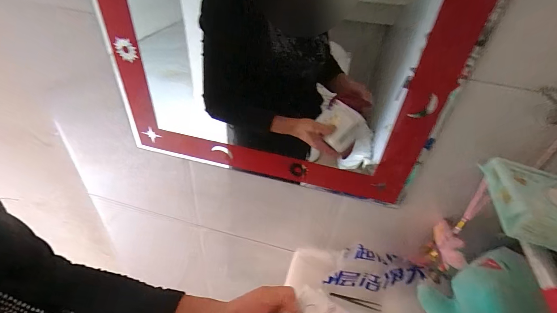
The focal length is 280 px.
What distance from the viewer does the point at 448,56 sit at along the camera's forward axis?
0.351 meters

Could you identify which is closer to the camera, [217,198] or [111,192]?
[217,198]

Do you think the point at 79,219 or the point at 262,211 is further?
the point at 79,219

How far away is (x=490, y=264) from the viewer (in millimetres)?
367

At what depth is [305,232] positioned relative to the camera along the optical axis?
0.606 m

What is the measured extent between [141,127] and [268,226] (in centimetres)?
32.4

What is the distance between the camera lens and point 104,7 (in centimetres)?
37.9

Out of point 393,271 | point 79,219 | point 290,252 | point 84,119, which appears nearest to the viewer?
point 393,271

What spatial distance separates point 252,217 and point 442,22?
47.8 centimetres

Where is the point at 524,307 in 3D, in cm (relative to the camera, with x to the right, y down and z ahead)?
(28.2, 17.4, 32.7)

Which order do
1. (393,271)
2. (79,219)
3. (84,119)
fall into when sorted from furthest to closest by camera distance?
(79,219) → (84,119) → (393,271)

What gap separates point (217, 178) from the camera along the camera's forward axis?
1.798 feet

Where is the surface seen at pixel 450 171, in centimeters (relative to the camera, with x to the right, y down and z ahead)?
(26.1, 2.3, 43.2)

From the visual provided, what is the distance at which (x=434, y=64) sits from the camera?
35.5 centimetres

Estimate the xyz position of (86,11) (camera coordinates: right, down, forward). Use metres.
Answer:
(-0.261, -0.199, 0.388)

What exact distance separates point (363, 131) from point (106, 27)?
0.503 metres

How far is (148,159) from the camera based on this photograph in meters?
0.559

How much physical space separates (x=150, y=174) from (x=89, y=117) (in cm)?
15.2

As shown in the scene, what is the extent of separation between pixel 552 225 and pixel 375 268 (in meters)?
0.278

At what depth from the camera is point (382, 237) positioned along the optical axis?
1.793 ft

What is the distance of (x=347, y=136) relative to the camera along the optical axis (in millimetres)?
643

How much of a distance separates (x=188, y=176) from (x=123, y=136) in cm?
14.0

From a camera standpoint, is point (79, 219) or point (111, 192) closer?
point (111, 192)
